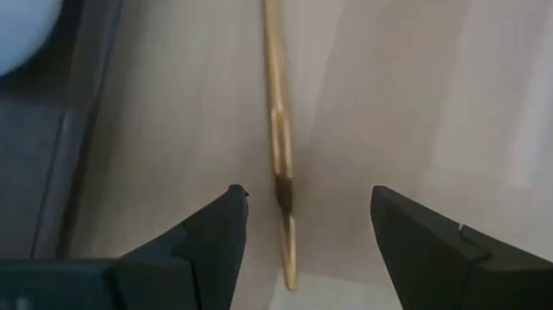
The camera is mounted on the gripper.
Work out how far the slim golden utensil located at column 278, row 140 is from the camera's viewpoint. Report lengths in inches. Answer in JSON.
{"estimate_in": 4.7}
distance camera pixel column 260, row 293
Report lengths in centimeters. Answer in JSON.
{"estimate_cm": 12.0}
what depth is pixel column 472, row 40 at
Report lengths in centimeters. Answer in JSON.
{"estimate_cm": 12.1}
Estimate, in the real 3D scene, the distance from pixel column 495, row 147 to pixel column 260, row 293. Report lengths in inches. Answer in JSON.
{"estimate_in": 4.4}
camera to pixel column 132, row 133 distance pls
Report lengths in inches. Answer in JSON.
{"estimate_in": 4.7}
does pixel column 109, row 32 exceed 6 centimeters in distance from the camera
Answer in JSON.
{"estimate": true}
